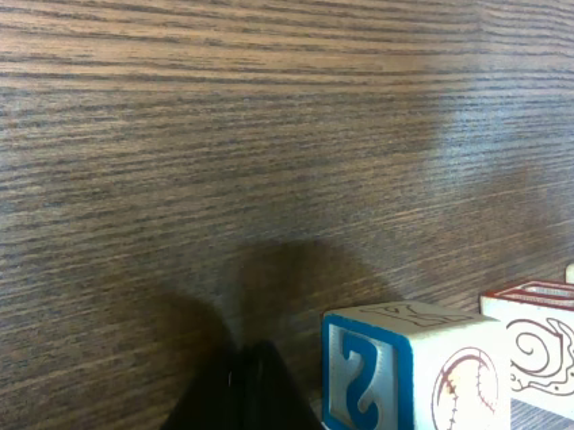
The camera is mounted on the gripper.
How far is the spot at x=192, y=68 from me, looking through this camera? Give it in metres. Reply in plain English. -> The range from the camera to the spot at x=192, y=68 is 0.096 metres.
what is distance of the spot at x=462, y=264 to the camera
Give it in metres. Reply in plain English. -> Relative to the camera, the spot at x=462, y=264 sits at a depth of 0.142 metres.
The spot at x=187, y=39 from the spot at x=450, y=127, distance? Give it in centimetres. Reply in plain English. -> The distance from the spot at x=187, y=39 to the spot at x=450, y=127 is 8.5 centimetres.
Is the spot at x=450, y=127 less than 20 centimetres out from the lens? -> Yes
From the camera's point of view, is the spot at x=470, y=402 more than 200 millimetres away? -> No
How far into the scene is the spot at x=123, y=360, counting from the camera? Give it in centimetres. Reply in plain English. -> The estimated depth of the spot at x=123, y=360 from the camera is 8.8 centimetres.
